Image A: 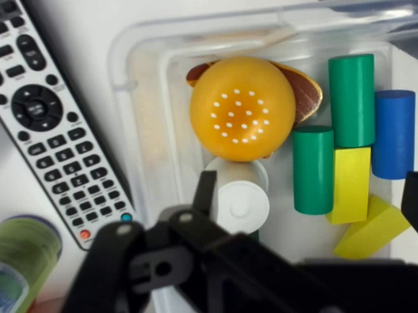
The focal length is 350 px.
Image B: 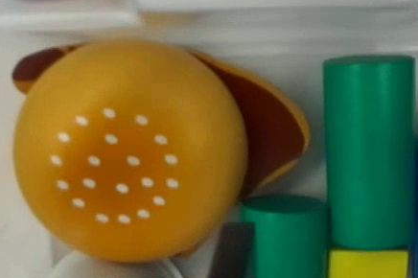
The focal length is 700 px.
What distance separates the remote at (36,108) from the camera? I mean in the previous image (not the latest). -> 20.8 centimetres
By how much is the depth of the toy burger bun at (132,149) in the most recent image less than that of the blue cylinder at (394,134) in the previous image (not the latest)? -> 4.0 centimetres
